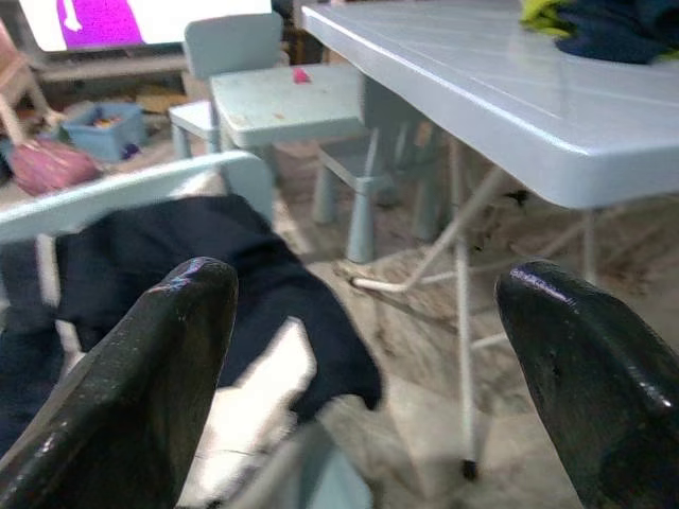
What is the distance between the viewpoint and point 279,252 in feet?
1.38

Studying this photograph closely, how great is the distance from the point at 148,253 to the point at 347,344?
199 millimetres

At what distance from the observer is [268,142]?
1.06 meters

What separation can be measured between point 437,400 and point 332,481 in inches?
18.15

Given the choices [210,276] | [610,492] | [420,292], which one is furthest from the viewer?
[420,292]

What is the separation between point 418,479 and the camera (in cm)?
85.4

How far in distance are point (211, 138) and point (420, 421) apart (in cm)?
112.0

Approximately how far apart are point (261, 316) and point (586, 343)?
33.8 cm

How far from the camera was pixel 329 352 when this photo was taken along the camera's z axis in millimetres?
358

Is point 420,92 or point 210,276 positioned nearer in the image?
point 210,276

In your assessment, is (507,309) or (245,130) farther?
(245,130)

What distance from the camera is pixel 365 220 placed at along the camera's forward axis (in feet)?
4.21

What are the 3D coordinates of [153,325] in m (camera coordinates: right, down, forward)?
(-0.030, 0.011, 0.067)

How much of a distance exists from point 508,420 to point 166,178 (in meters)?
0.86

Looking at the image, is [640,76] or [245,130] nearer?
[640,76]

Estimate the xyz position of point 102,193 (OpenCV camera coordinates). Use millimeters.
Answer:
(-242, -61, 433)

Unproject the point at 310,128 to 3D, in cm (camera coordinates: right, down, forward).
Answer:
(-8.3, -31.1, 107.5)

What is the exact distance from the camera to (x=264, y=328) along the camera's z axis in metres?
0.38

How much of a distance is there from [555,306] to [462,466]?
91.4 cm

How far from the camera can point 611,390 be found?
6.4 centimetres

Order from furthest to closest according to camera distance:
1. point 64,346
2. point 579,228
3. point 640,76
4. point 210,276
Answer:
point 579,228, point 640,76, point 64,346, point 210,276

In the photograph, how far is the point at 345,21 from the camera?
0.72 meters

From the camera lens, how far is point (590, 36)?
492 millimetres
